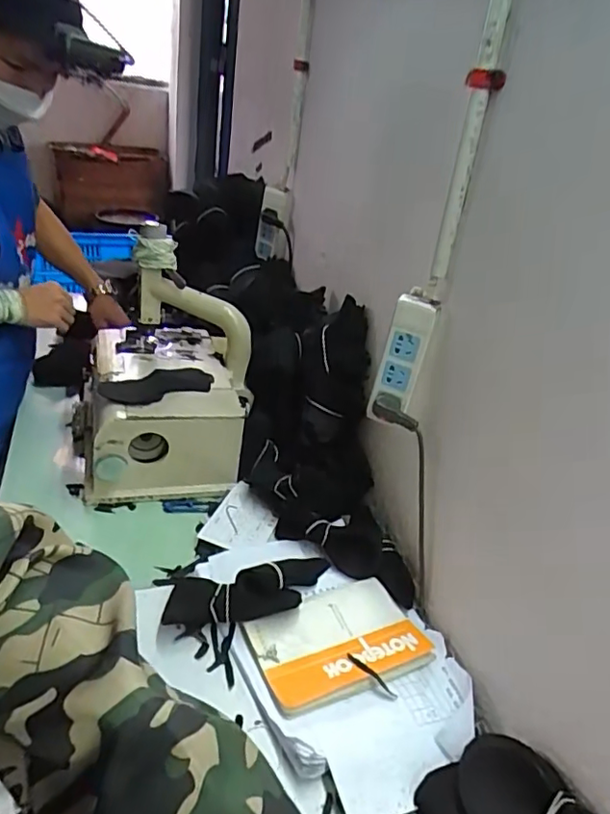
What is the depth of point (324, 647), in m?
0.688
